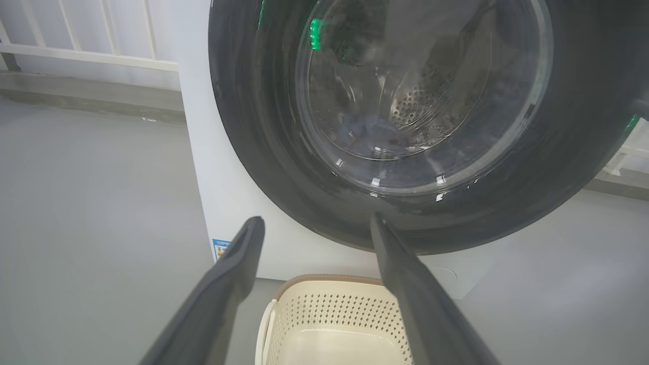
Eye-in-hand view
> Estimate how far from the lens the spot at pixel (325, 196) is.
~38.8 cm
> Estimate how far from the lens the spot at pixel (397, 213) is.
~40.0 cm
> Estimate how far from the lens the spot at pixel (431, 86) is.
~34.1 cm
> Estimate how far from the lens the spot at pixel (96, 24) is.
~95.6 cm
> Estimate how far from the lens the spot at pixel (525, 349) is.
~53.5 cm
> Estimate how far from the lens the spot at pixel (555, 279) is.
~72.3 cm
